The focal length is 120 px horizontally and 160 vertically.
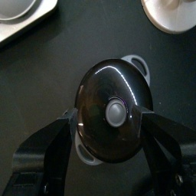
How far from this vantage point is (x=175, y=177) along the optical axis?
0.077 meters

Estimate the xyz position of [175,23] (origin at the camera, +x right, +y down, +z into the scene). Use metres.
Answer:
(0.134, -0.098, 0.206)

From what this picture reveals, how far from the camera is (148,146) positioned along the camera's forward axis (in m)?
0.113

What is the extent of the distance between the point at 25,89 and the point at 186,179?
8.98 inches

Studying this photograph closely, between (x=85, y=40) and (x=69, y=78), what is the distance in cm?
5.6

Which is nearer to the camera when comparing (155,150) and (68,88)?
(155,150)

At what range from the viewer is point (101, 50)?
0.208 meters

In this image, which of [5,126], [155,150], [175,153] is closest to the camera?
[175,153]

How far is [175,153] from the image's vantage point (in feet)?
0.249

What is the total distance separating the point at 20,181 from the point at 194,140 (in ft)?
0.344

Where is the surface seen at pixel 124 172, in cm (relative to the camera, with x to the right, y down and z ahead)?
(4.7, 9.9, 21.2)

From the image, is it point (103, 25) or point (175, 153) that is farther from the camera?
point (103, 25)

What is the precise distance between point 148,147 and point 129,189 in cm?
13.2

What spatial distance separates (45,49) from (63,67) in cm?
3.9

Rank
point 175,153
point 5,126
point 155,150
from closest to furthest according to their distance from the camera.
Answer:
point 175,153, point 155,150, point 5,126

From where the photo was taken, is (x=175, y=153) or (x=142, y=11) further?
(x=142, y=11)

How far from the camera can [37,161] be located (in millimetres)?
70

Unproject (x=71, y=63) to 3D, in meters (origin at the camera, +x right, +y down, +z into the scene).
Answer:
(-0.045, -0.045, 0.207)

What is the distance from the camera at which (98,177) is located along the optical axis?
21.2 centimetres

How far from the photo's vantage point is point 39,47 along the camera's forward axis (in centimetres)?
20.7

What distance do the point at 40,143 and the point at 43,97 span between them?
0.142 m

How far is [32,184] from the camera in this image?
0.067 metres

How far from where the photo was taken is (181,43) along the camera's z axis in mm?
214
